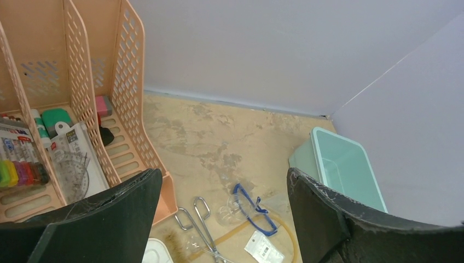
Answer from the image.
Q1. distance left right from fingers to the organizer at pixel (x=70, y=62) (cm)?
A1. 28 left

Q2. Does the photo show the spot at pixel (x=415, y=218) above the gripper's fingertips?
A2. no

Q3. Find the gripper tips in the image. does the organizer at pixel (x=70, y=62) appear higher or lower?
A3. higher

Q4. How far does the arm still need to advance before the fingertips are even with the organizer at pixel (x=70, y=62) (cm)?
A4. 28

